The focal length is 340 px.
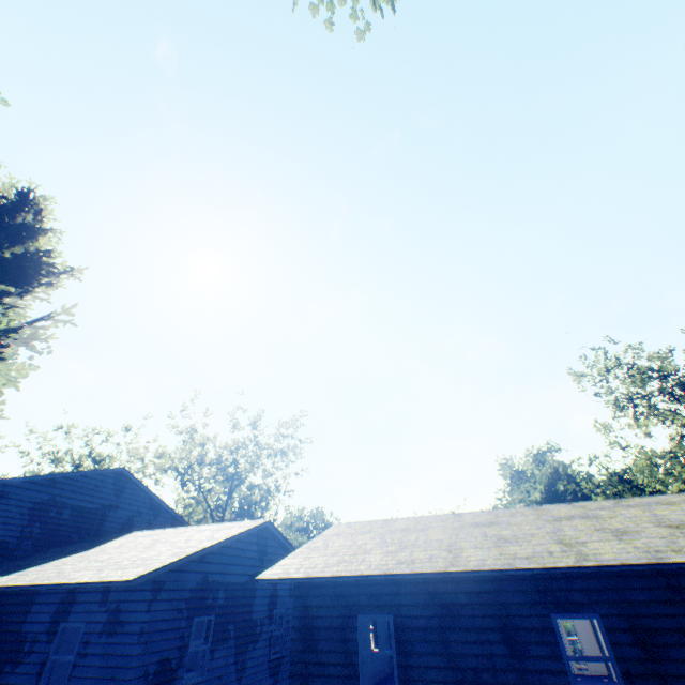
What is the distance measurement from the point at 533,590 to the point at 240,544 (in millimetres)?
10428

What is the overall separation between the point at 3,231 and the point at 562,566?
17901 mm

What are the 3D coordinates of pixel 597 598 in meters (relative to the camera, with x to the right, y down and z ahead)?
(6.15, 6.17, 8.25)

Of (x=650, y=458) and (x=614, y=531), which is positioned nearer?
(x=614, y=531)

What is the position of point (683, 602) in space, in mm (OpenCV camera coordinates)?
(7702, 5864, 7738)

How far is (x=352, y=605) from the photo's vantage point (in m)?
9.97

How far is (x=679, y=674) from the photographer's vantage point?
23.7 feet

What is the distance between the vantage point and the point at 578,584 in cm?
850

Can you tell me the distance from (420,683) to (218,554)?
25.1 feet

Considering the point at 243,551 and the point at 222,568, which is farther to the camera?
the point at 243,551

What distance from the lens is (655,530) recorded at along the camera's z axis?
30.0ft

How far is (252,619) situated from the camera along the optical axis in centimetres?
1340

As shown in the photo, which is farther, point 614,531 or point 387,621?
point 387,621

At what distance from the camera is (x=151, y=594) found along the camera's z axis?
32.3 ft

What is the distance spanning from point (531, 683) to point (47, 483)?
2060 cm

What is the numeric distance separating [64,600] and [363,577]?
9454 mm

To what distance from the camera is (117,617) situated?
32.0 feet

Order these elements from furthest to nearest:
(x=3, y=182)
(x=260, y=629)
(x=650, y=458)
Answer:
(x=650, y=458)
(x=260, y=629)
(x=3, y=182)

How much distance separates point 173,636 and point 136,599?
5.48 ft

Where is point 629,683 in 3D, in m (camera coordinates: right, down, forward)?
(6.20, 7.35, 7.39)

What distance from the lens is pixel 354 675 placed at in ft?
29.8

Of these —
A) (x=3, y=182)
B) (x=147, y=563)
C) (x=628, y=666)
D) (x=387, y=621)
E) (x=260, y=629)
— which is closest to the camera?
(x=628, y=666)

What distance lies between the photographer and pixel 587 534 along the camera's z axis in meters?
9.61
